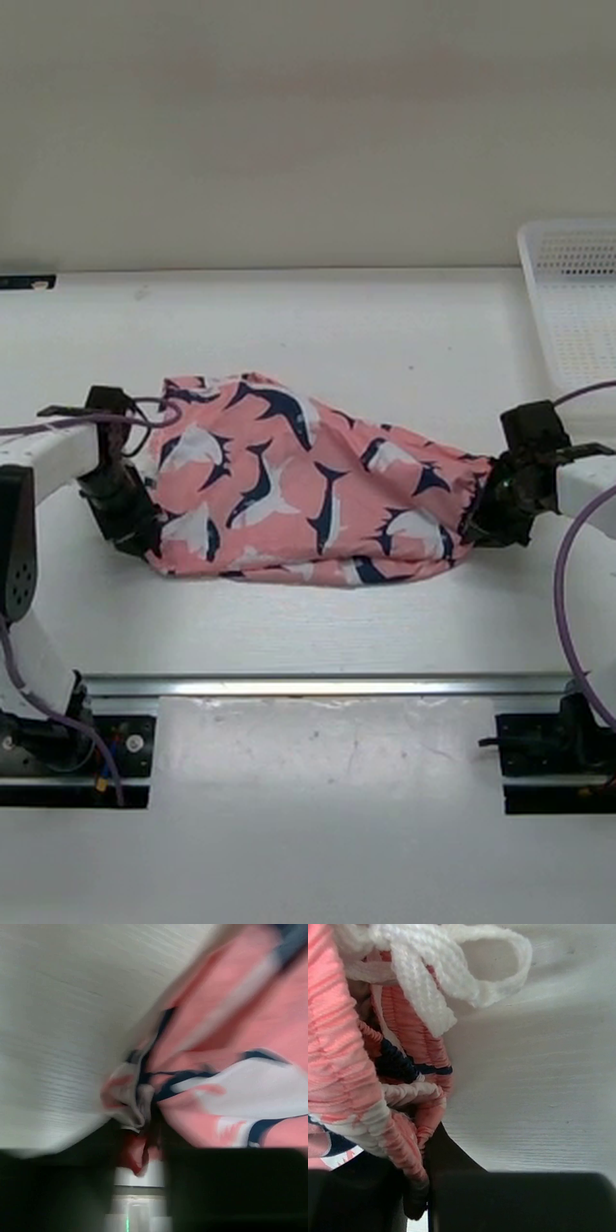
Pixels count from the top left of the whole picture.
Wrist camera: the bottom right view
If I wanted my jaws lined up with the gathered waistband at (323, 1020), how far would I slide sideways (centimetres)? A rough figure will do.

2 to the left

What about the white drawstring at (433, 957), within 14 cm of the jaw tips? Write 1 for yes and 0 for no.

1

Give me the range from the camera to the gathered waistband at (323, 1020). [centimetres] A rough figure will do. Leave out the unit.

7

